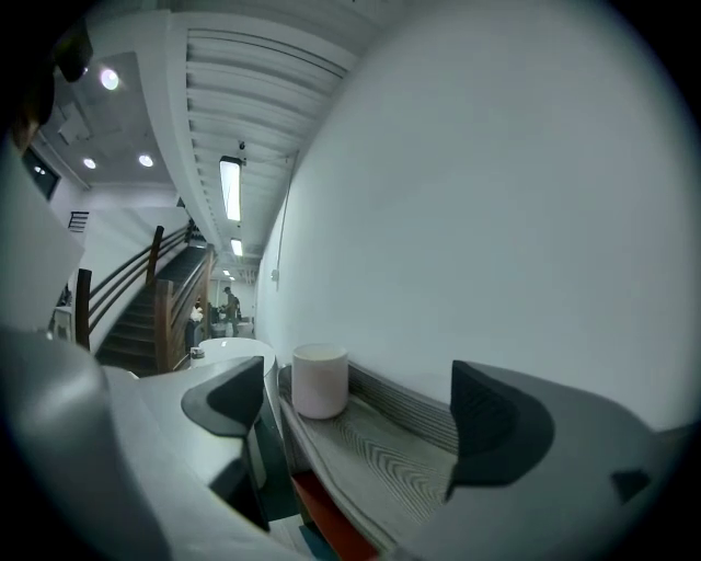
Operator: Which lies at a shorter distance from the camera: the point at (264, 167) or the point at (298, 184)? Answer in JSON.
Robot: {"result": "point at (298, 184)"}
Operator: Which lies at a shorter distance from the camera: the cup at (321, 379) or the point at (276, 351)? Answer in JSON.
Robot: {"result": "cup at (321, 379)"}
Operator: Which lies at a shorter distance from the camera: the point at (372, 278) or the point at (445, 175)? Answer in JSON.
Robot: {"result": "point at (445, 175)"}
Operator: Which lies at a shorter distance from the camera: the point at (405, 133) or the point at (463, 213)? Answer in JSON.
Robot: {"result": "point at (463, 213)"}
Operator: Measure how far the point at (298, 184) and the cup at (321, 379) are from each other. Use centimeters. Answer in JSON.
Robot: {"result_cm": 119.5}
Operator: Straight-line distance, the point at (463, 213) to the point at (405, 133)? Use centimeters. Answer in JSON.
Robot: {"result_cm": 22.3}
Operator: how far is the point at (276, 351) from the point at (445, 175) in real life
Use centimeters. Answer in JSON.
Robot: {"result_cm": 131.8}
